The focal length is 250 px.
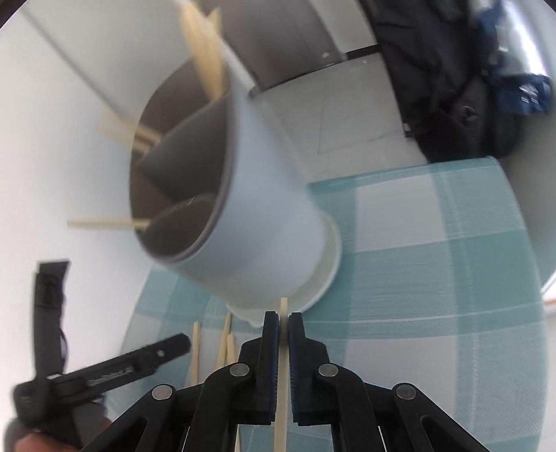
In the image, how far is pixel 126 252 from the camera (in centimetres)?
95.0

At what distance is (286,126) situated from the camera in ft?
4.621

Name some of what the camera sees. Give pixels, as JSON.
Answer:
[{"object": "single pale chopstick", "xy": [280, 439]}]

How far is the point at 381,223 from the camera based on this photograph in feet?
0.633

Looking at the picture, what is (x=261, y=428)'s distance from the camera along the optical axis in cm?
13.3

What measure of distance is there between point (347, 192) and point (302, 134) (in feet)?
3.636

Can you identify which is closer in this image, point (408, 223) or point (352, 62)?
point (408, 223)

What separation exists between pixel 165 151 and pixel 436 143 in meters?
0.320

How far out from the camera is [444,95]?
0.216 metres

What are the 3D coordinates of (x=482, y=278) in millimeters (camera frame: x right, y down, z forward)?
(134, 30, 122)

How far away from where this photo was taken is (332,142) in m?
1.062

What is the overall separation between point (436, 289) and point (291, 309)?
102mm

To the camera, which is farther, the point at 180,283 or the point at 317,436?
the point at 180,283

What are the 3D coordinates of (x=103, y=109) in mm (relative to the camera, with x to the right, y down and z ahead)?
(-820, -580, 888)

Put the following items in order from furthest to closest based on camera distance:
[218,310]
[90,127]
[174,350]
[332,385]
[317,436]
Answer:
[90,127]
[218,310]
[174,350]
[317,436]
[332,385]

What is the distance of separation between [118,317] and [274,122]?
54.76 inches

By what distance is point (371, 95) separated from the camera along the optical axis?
1.196 metres

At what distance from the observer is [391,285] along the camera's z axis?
0.514ft
